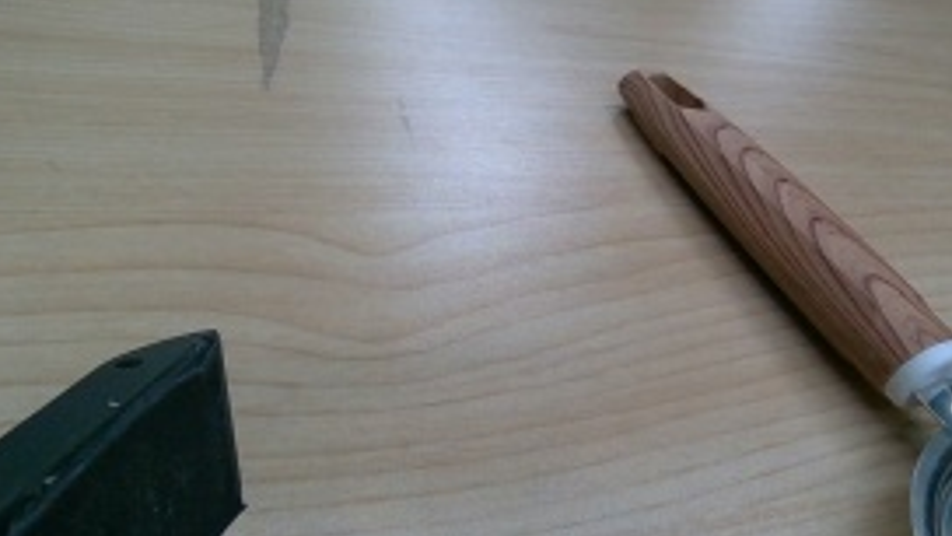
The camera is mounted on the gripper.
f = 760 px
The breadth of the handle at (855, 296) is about nineteen millimetres.
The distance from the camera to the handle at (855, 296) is one hundred sixty millimetres.
